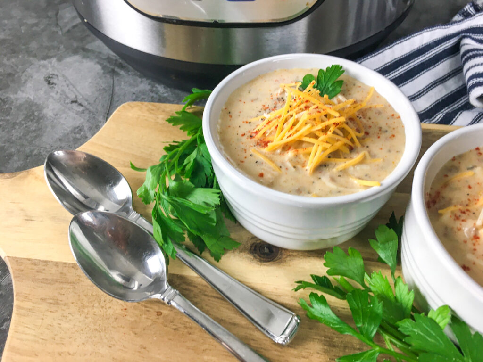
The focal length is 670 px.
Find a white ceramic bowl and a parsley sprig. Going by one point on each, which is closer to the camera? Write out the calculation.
White ceramic bowl: pixel (294, 208), depth ≈ 31.4 cm
Parsley sprig: pixel (187, 191), depth ≈ 35.5 cm
Compare the depths: 31.4 < 35.5
Answer: white ceramic bowl
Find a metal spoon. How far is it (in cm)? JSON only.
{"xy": [115, 197], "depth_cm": 38.0}
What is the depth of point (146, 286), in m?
0.337
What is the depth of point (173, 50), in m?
0.446
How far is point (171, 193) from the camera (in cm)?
35.5
